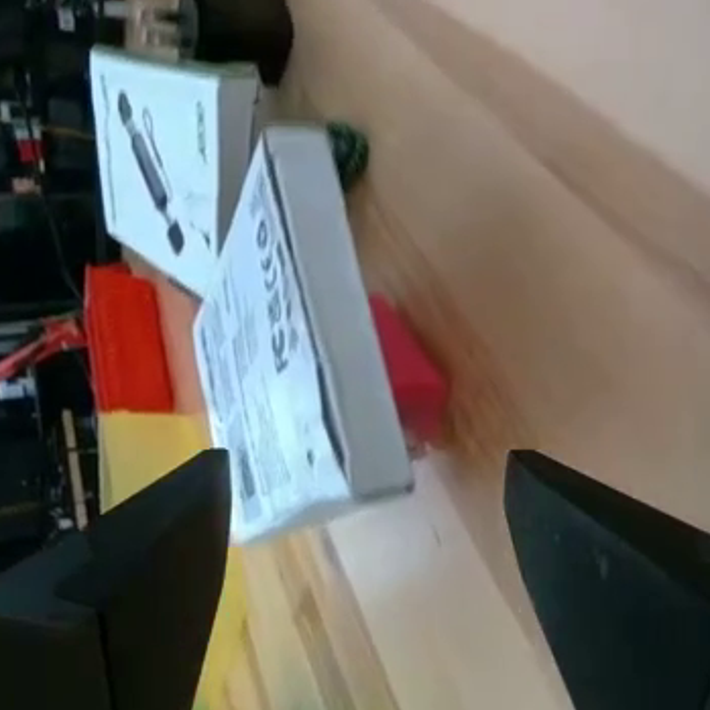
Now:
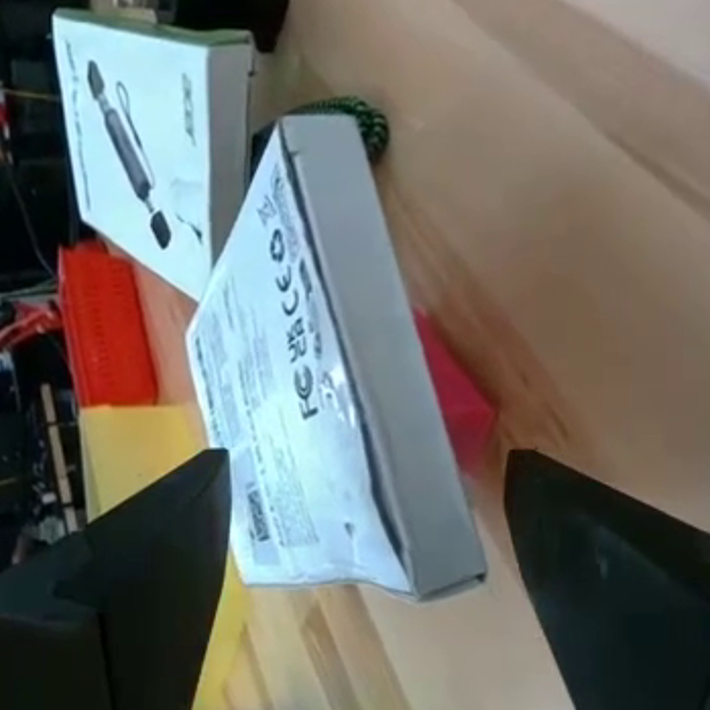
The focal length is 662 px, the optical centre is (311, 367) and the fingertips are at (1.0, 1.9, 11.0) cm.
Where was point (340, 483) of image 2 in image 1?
[303, 415]
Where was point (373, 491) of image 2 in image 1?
[323, 415]
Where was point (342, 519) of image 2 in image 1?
[305, 449]
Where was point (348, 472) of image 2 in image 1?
[308, 405]
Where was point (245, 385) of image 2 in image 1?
[237, 357]
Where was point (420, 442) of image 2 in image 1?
[363, 381]
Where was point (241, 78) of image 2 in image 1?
[246, 105]
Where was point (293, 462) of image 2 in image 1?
[271, 413]
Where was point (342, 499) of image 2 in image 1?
[304, 431]
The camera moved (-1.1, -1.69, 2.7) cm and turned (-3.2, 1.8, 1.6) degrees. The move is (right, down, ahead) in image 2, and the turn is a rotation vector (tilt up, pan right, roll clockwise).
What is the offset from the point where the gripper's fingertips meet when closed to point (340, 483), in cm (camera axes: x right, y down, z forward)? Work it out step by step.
Same point in image 1: (303, 415)
Lens distortion: small
With the camera's turn undone = (303, 415) rotated by (3.2, -1.8, -1.6) degrees = (283, 378)
Parallax in y = 378 - 483 = -105 px
Pixels from centre = 378 - 367 = 11 px
Depth = (focal length · move down - pixels from centre · move ahead) / parallax = (662 · (-1.69) - 11 · 2.7) / (-105) = (-1118.78 - 29.7) / (-105) = -1148.48 / (-105) = 10.9 cm
Right of the camera = (x - centre x) · depth / focal length = (340 - 311) · 10.9 / 662 = 0.5 cm
Down from the camera = (y - centre y) · depth / focal length = (483 - 367) · 10.9 / 662 = 1.9 cm
Offset = (right, down, depth) - fingertips = (0.5, 1.9, 10.9) - (1.0, 1.9, 11.0) = (-0.5, 0.0, -0.1) cm
Between the fingers? yes
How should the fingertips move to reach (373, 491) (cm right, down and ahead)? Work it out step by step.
Same point in image 1: (323, 415)
Lens distortion: small
With the camera's turn undone = (323, 415) rotated by (3.2, -1.8, -1.6) degrees = (303, 378)
Parallax in y = 378 - 491 = -113 px
Pixels from centre = 378 - 367 = 11 px
Depth = (focal length · move down - pixels from centre · move ahead) / parallax = (662 · (-1.69) - 11 · 2.7) / (-113) = (-1118.78 - 29.7) / (-113) = -1148.48 / (-113) = 10.2 cm
Right of the camera = (x - centre x) · depth / focal length = (373 - 311) · 10.2 / 662 = 1.0 cm
Down from the camera = (y - centre y) · depth / focal length = (491 - 367) · 10.2 / 662 = 1.9 cm
Offset = (right, down, depth) - fingertips = (1.0, 1.9, 10.2) - (1.0, 1.9, 11.0) = (0.0, 0.0, -0.8) cm
Between the fingers? yes
